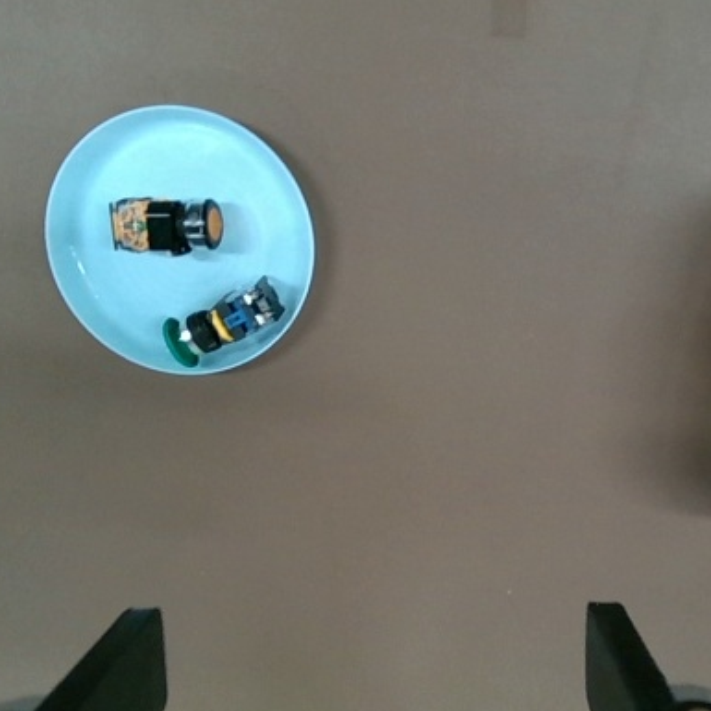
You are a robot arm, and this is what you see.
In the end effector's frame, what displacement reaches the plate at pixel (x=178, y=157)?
Left: 16 cm, up: 16 cm, forward: 34 cm
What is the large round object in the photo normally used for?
It is normally used for serving or holding food.
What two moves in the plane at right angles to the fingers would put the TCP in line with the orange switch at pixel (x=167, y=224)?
Left: 16 cm, up: 12 cm
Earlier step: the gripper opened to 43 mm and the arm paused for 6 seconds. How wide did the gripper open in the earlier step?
The gripper opened to 43 mm.
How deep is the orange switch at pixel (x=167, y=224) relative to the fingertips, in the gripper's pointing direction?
32 cm
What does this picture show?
Two small push-button switch parts, one with an orange end and one with a green end, lie on a light blue plate on a brown surface, with dark gripper fingers at the bottom edge.
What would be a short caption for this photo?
Two switches on a blue plate
